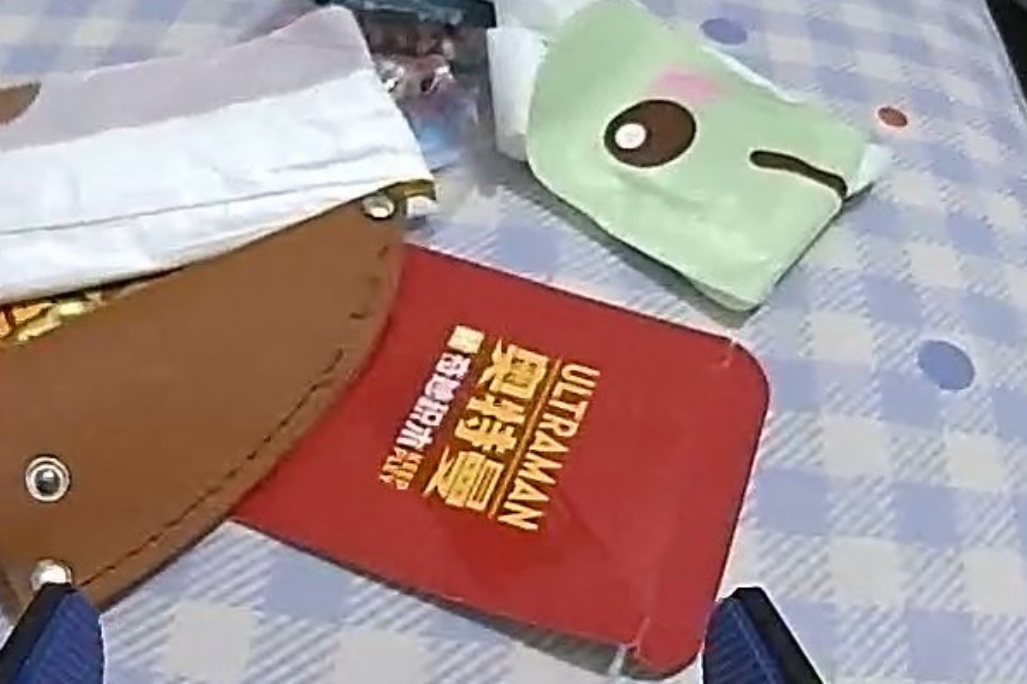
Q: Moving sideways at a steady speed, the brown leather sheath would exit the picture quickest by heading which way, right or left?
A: Left.
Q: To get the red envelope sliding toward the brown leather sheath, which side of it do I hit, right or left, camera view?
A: Right.
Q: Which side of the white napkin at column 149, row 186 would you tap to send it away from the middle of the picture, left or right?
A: Right.
